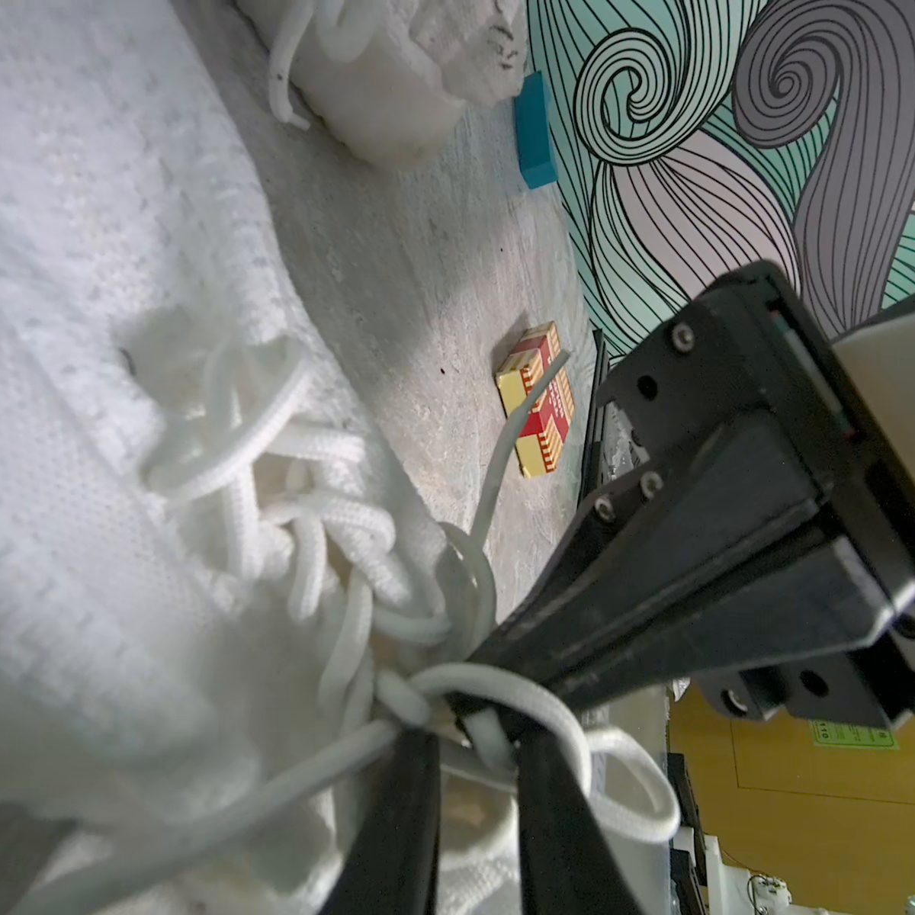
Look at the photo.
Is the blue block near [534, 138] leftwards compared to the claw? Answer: no
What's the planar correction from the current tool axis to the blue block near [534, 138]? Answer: right 1.8in, up 4.8in
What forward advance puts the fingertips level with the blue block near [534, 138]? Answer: 16.4in
